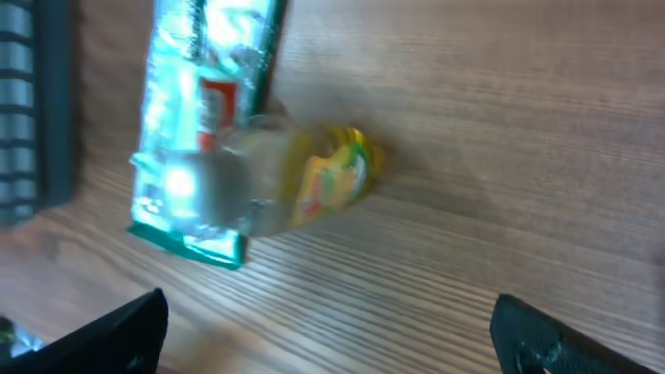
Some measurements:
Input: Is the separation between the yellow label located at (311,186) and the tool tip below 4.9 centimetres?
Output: no
